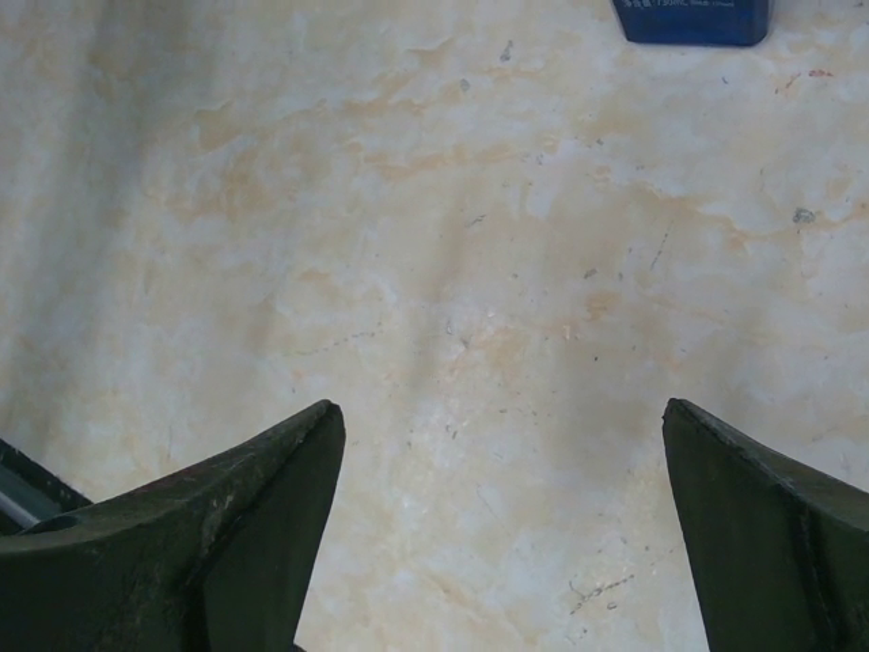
Sideways distance, fingertips to the blue square bottle? Round it. Answer in a sentence. Answer: The side offset from the fingertips to the blue square bottle works out to 3 inches right.
